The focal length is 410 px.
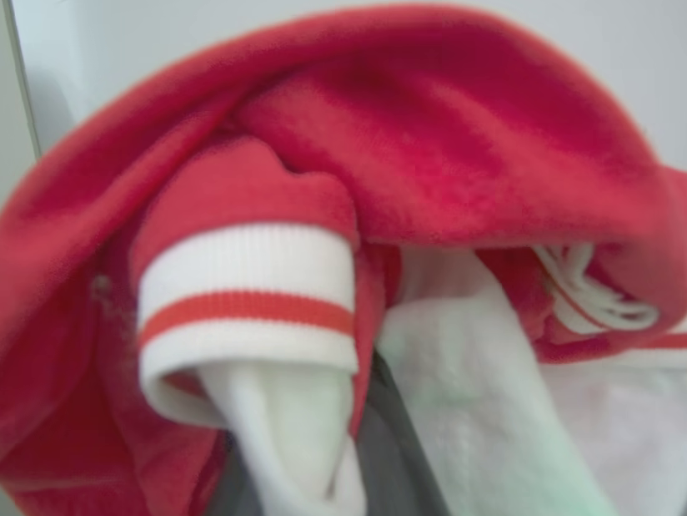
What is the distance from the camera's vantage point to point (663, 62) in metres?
0.481

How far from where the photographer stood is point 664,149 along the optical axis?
501 millimetres

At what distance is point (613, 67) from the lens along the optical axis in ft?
1.651

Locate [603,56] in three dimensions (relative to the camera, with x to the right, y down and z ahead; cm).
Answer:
(30.9, -24.0, 50.5)

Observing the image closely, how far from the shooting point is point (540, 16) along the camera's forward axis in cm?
52.1

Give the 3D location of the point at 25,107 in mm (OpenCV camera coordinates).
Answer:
(-582, -276, 744)

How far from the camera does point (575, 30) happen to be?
0.510 metres

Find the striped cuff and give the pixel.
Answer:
(247,296)

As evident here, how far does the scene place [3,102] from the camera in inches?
28.06

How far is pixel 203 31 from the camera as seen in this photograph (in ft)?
2.371

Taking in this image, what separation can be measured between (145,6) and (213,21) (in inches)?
6.47

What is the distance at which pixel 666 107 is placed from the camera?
0.490 meters

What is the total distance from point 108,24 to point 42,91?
0.618ft
